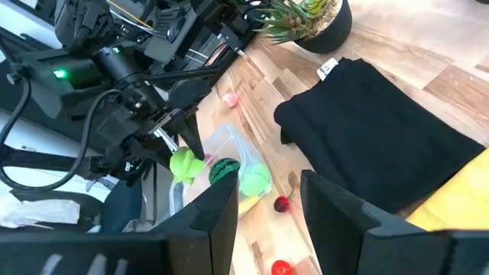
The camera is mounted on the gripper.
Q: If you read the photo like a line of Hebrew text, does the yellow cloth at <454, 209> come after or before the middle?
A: before
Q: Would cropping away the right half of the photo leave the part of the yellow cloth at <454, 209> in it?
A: no
